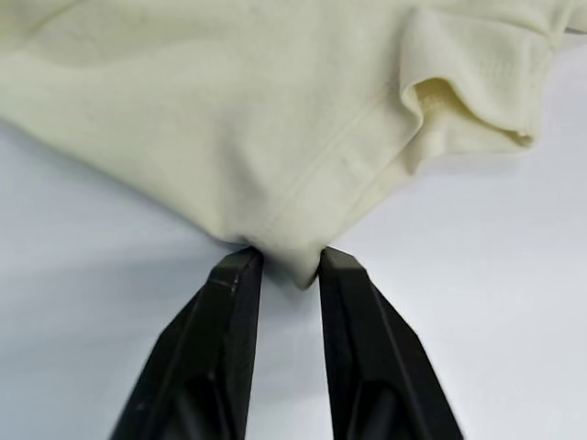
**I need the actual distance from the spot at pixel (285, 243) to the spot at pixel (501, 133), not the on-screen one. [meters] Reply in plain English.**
The distance from the spot at pixel (285, 243) to the spot at pixel (501, 133) is 0.083 meters.

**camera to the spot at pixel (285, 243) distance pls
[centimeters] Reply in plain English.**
The depth of the spot at pixel (285, 243) is 8.1 centimeters.

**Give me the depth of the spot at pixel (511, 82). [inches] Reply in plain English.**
Measured from the camera, the spot at pixel (511, 82) is 3.6 inches away.

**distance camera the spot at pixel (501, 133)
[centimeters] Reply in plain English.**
The spot at pixel (501, 133) sits 9.5 centimeters from the camera.

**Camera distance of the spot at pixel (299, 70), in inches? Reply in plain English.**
The range from the camera to the spot at pixel (299, 70) is 3.5 inches.

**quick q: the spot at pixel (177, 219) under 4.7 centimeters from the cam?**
no

